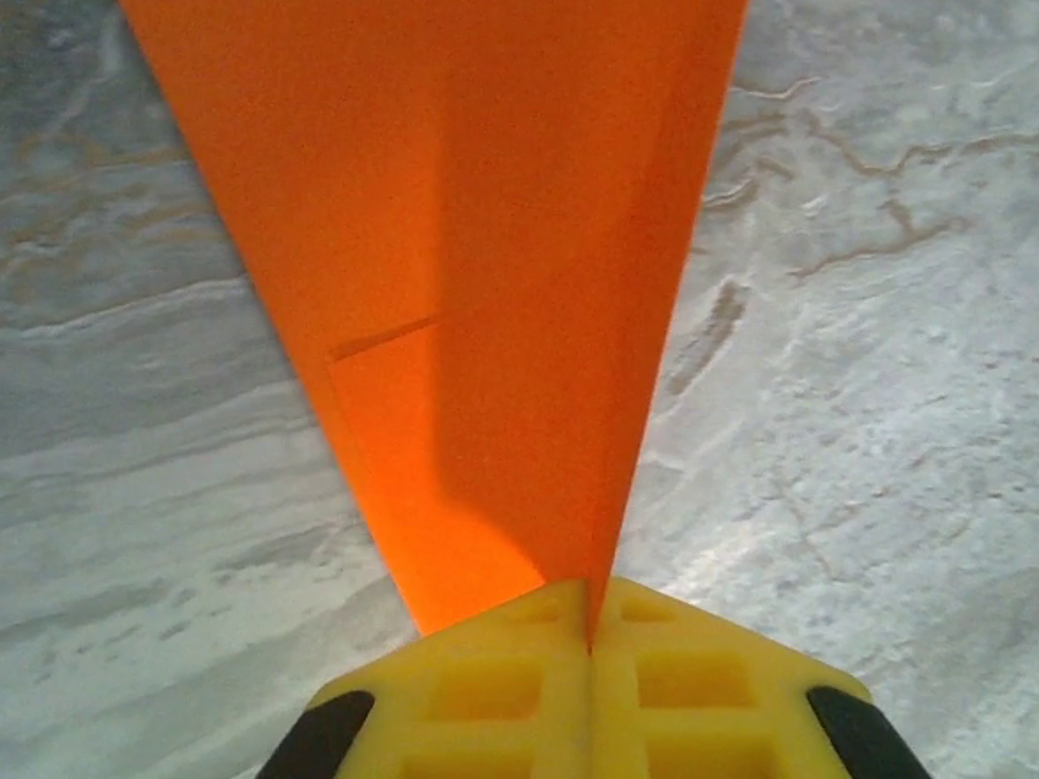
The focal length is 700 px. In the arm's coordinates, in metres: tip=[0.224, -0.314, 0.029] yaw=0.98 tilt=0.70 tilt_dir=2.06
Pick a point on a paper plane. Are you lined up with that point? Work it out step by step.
Paper plane: pixel (477, 253)
Where the gripper would land if it went straight down: (550, 600)
Gap right in the picture ≈ -0.013 m
Gap up in the picture ≈ 0.052 m
Picture right, in the arm's axes = (cos(yaw), sin(yaw)) = (cos(0.98), sin(0.98)) = (0.557, 0.830)
Picture up, in the arm's axes = (-sin(yaw), cos(yaw)) = (-0.830, 0.557)
Move = gap right × picture right + gap up × picture up = -0.013 × (0.557, 0.830) + 0.052 × (-0.830, 0.557) = (-0.050, 0.018) m
Goal = tip + move = (0.224, -0.314) + (-0.050, 0.018) = (0.174, -0.296) m
Distance to move = √((-0.050)² + 0.018²) = 0.053 m
Lined up (within 0.02 m)? 0.053 ≥ 0.02, so no
